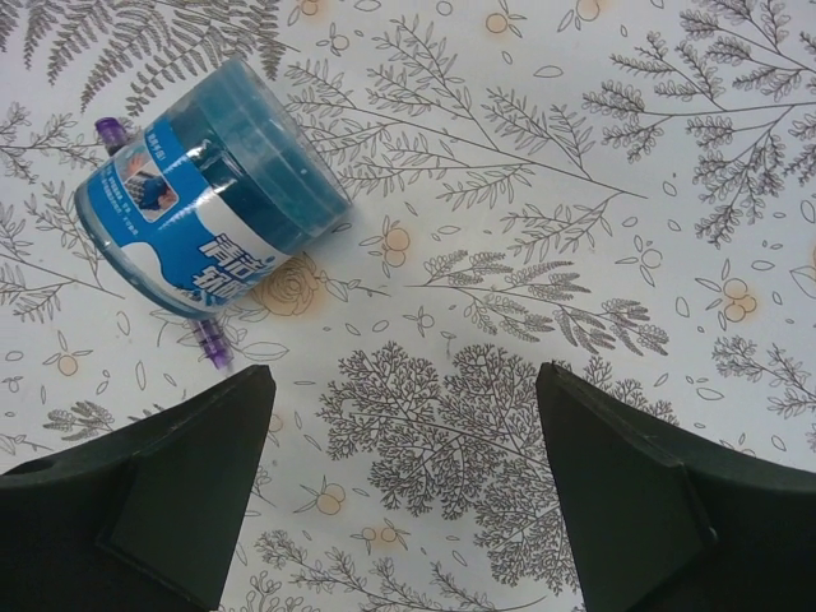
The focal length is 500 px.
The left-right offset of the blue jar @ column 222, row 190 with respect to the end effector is 5.6 cm to the left.
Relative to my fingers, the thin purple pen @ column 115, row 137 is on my left.
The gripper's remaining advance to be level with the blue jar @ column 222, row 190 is 4.5 cm.
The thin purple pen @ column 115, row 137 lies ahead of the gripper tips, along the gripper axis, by 11.0 cm.
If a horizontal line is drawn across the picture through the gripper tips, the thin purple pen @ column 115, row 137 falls above it.
